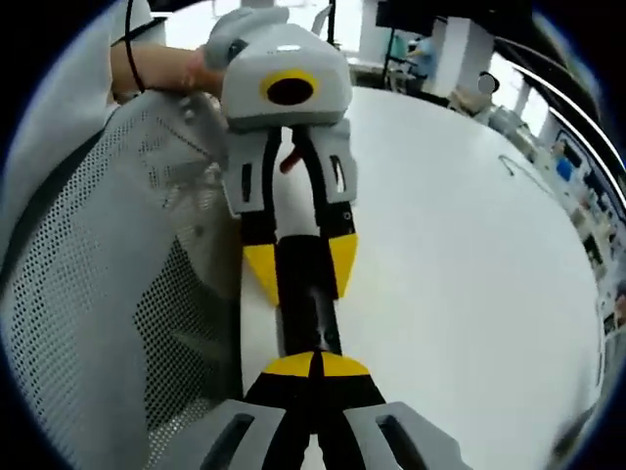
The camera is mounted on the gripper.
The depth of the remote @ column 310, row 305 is 13.5 centimetres.
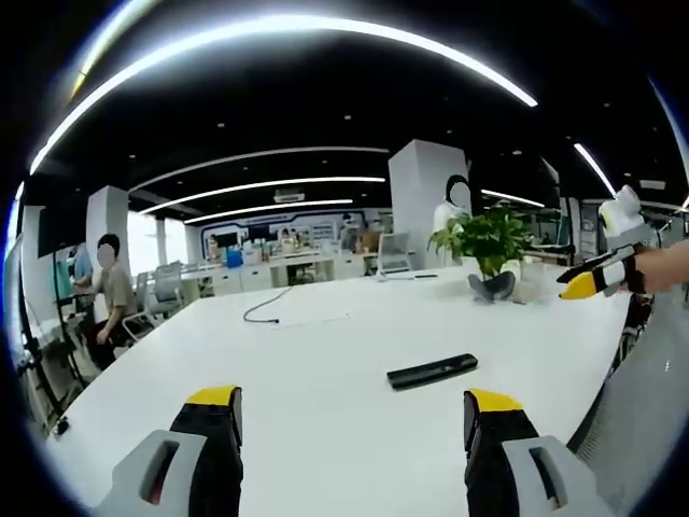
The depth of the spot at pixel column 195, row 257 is 507.4 centimetres.
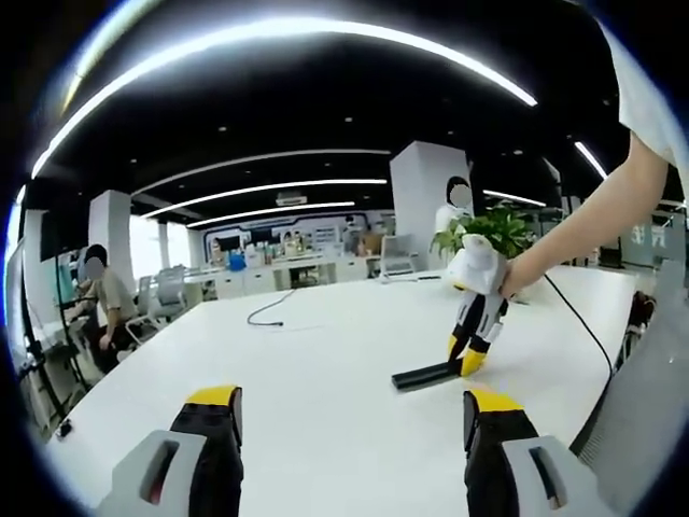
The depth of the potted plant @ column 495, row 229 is 63.2 centimetres.
